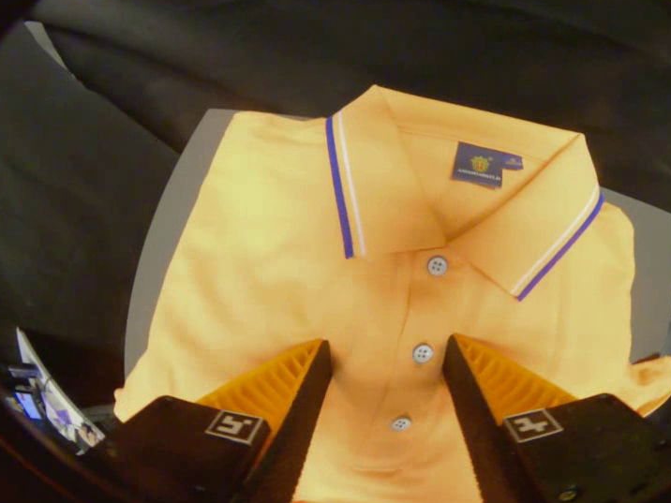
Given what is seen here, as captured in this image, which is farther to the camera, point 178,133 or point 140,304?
point 178,133

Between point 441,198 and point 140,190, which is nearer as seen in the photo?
point 441,198

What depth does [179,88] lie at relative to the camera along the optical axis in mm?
558

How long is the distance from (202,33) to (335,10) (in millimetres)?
259

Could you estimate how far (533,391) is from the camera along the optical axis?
0.240 feet

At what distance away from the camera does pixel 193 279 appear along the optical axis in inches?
5.82

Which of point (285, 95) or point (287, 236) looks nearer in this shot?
point (287, 236)

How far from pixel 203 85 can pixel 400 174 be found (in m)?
0.667

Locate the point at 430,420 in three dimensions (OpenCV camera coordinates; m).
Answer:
(0.038, 0.089, 0.111)

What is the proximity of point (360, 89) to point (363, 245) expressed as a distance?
530mm

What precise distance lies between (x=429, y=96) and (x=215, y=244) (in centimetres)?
54.2

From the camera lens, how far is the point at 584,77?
0.950 feet

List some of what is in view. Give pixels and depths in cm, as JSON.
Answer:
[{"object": "folded yellow-orange polo shirt", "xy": [307, 259], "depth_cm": 14.1}]

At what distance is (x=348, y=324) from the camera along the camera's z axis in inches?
5.14

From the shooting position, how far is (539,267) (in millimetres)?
117

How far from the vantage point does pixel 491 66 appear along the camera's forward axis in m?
0.357

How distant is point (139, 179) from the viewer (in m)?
0.691

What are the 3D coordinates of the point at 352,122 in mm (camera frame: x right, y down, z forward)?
(7, -76, 143)
